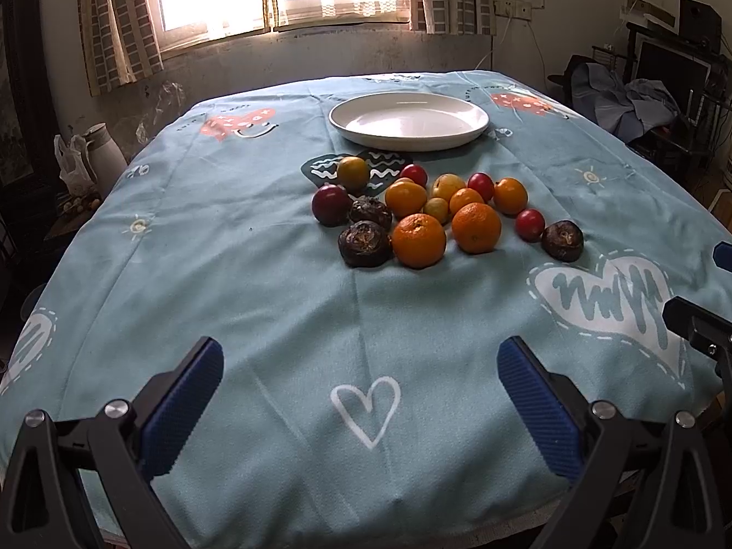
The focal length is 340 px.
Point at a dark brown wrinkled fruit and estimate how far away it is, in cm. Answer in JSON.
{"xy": [363, 247], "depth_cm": 28.2}
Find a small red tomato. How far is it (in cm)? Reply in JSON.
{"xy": [528, 224], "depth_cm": 29.3}
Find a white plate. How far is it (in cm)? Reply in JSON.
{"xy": [387, 120], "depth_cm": 54.8}
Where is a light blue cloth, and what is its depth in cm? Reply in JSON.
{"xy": [208, 239], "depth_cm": 33.0}
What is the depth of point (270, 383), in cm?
20.0
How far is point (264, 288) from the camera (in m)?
0.28
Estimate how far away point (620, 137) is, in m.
0.89
